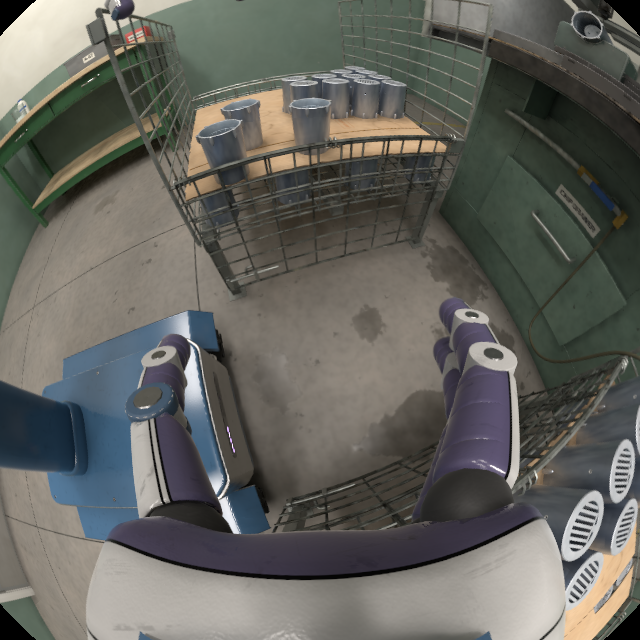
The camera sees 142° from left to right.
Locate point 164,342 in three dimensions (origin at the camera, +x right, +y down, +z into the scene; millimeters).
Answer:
(-79, 11, 114)

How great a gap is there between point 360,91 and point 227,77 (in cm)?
179.0

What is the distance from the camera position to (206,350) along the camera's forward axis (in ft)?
1.82

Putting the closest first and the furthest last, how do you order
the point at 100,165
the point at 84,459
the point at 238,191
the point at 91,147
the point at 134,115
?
the point at 134,115 → the point at 84,459 → the point at 238,191 → the point at 100,165 → the point at 91,147

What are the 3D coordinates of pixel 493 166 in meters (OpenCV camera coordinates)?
(0.559, -0.494, 0.594)

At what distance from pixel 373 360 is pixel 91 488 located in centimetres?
79.2

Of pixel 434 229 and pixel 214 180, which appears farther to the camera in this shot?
pixel 434 229

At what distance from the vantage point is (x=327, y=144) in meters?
0.42

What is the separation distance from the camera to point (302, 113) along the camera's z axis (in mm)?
400

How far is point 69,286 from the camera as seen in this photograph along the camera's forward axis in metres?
0.87

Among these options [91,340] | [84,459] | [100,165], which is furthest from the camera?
[100,165]

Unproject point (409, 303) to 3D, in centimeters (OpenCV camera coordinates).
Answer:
(28.4, -5.2, 78.4)

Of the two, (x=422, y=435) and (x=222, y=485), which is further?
(x=422, y=435)

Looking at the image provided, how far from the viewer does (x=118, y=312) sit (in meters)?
0.80

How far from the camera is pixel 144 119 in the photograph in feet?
4.22

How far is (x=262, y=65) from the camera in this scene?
1344mm

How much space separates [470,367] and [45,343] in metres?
1.54

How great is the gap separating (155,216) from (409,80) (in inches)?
105.79

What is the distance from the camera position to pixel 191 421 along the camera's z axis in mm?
393

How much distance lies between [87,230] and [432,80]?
305.8cm

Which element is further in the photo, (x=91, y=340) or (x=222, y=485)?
(x=91, y=340)

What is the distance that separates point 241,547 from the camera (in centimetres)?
2.6

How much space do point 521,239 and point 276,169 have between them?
28.56 inches
